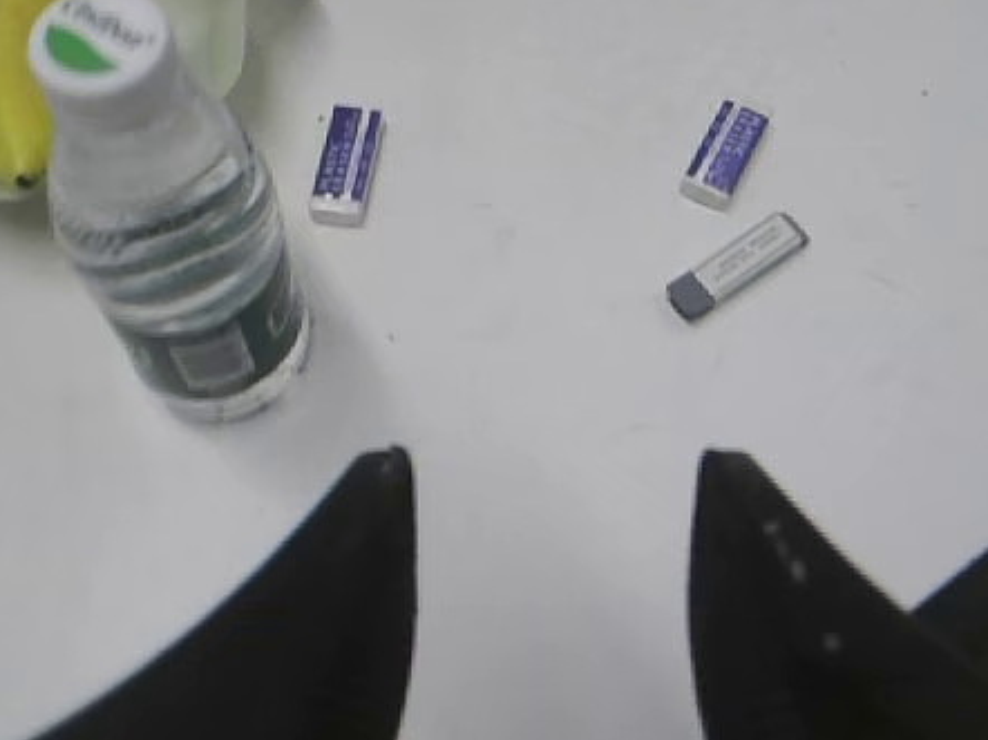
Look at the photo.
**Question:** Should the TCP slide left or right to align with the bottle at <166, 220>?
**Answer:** Going by the photo, left.

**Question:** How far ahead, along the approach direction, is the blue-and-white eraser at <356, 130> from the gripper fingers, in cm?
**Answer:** Roughly 32.1 cm.

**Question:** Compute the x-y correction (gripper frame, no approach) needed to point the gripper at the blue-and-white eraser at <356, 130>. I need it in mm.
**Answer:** You'd move 73 mm left and 47 mm down.

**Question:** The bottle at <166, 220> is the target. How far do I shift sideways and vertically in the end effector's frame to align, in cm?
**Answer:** It's 9.8 cm left and 2.7 cm down.

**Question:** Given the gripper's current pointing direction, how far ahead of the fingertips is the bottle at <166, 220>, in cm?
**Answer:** The bottle at <166, 220> is 16.7 cm ahead.

